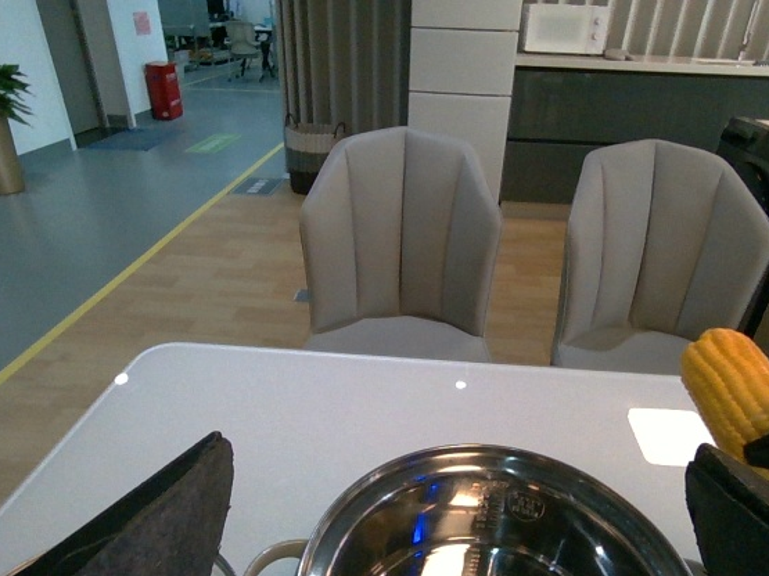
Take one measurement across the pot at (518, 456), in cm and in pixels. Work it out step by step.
Physical size ≈ 26.9 cm
Edges: (261, 554), (676, 554)
Size in the image = 676 − 261 = 415 px
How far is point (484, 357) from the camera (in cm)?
131.0
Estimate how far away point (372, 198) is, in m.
1.340
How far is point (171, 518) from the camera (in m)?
0.078
